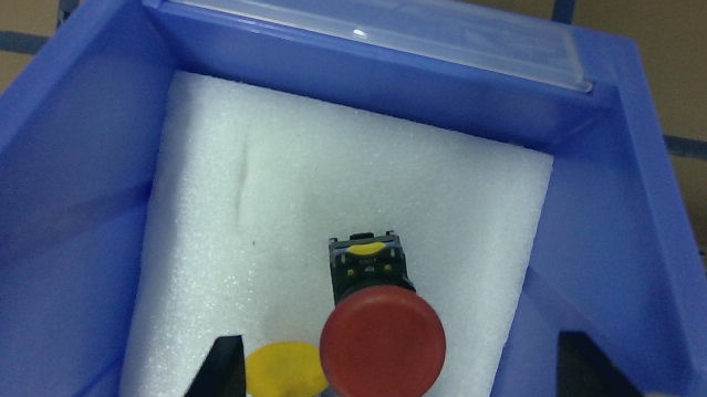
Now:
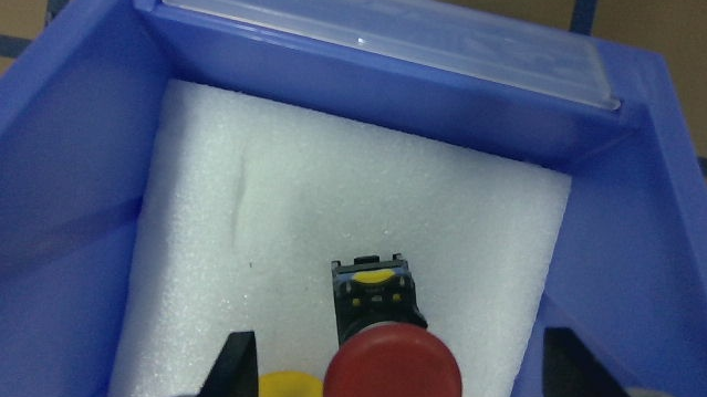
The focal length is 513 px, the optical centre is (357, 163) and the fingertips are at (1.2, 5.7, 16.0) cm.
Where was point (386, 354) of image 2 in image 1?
[375, 313]
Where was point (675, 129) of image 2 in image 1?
[642, 109]
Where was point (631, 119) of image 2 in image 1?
[602, 101]
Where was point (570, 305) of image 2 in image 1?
[550, 275]
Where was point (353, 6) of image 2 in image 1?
[349, 0]
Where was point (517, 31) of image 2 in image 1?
[501, 21]
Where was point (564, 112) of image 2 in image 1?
[543, 94]
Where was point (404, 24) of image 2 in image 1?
[397, 17]
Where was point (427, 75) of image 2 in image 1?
[418, 64]
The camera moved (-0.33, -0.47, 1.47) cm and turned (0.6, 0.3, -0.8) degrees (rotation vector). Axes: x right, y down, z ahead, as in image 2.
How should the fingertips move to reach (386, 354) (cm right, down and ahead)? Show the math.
Same point in image 1: (375, 313)
Lens distortion: small
With the camera's turn undone = (375, 313) rotated by (-0.6, -0.3, 0.8) degrees = (370, 319)
Parallax in y = 319 − 354 = -35 px
Pixels from centre = 319 − 163 = 156 px
Depth = (focal length × move down − pixels from centre × move ahead) / parallax = (513 × (-0.47) − 156 × 1.47) / (-35) = (-241.11 − 229.32) / (-35) = -470.43 / (-35) = 13.4 cm
Right of the camera = (x − centre x) × depth / focal length = (386 − 357) × 13.4 / 513 = 0.8 cm
Down from the camera = (y − centre y) × depth / focal length = (354 − 163) × 13.4 / 513 = 5.0 cm
Offset = (right, down, depth) − fingertips = (0.8, 5.0, 13.4) − (1.2, 5.7, 16.0) = (-0.4, -0.7, -2.6) cm
Between the fingers? maybe
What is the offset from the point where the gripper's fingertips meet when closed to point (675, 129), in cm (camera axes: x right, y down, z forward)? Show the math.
Same point in image 1: (642, 109)
Lens distortion: small
With the camera's turn undone = (642, 109) rotated by (-0.6, -0.3, 0.8) degrees = (639, 119)
Parallax in x = 639 − 675 = -36 px
Pixels from centre = 639 − 357 = 282 px
Depth = (focal length × move right − pixels from centre × move ahead) / parallax = (513 × (-0.33) − 282 × 1.47) / (-36) = (-169.29 − 414.54) / (-36) = -583.83 / (-36) = 16.2 cm
Right of the camera = (x − centre x) × depth / focal length = (675 − 357) × 16.2 / 513 = 10.0 cm
Down from the camera = (y − centre y) × depth / focal length = (129 − 163) × 16.2 / 513 = -1.1 cm
Offset = (right, down, depth) − fingertips = (10.0, -1.1, 16.2) − (1.2, 5.7, 16.0) = (8.8, -6.8, 0.2) cm
Between the fingers? no
